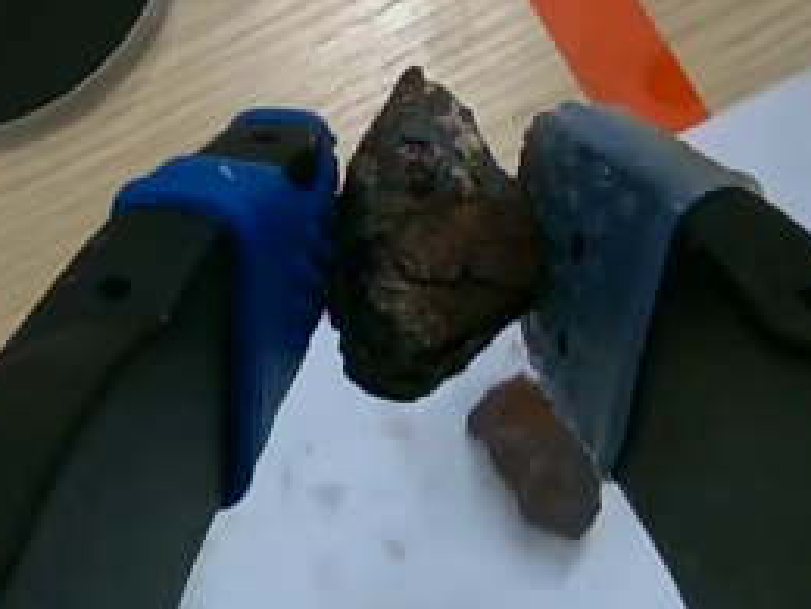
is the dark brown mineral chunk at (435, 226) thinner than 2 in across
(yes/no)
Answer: yes
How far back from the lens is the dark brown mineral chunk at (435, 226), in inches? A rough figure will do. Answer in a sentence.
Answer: The distance from the camera to the dark brown mineral chunk at (435, 226) is 6 in.
